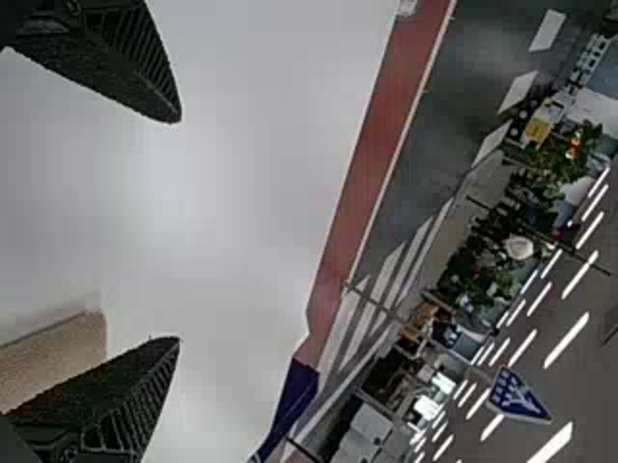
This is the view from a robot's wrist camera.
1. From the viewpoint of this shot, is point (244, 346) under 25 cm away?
Nope
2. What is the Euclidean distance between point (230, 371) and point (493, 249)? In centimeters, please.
976.0 cm
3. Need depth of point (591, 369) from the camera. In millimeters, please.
4832 mm
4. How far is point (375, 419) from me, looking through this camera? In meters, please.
8.568 m
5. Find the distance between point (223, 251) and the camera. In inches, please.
16.8 in
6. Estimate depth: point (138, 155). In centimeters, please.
28.5 cm
